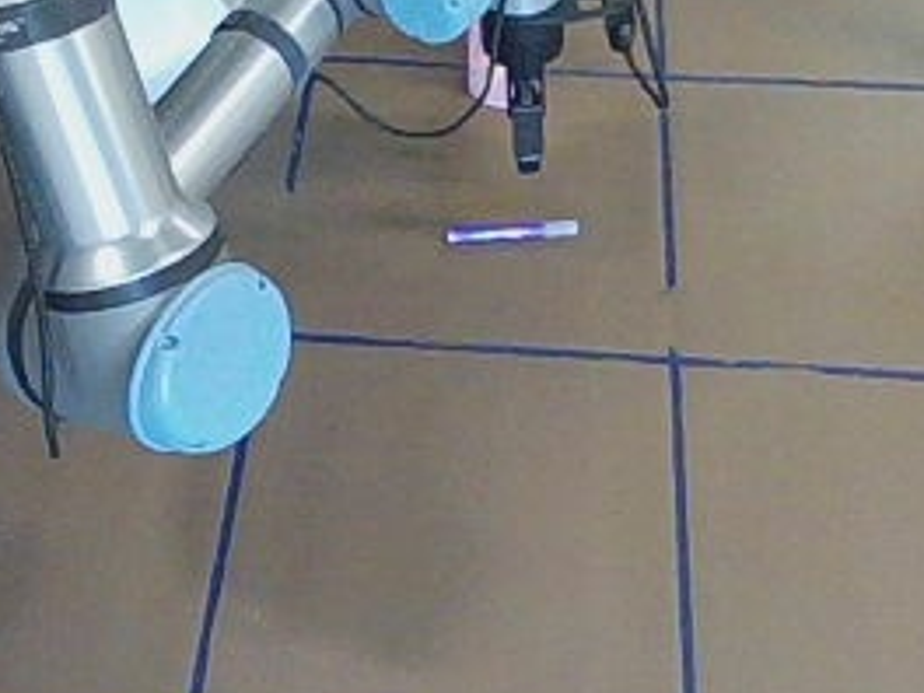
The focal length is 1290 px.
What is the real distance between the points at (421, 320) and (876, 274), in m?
0.462
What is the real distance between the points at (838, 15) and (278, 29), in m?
0.822
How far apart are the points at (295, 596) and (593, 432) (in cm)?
31.1
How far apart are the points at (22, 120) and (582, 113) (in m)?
0.848
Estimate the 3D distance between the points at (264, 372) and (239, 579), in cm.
36.1
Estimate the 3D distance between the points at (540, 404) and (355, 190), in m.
0.325
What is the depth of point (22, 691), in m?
1.048
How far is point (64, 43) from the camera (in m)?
0.677
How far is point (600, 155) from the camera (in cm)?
139.5
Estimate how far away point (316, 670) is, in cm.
105.8
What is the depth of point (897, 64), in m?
1.480
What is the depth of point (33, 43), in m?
0.671
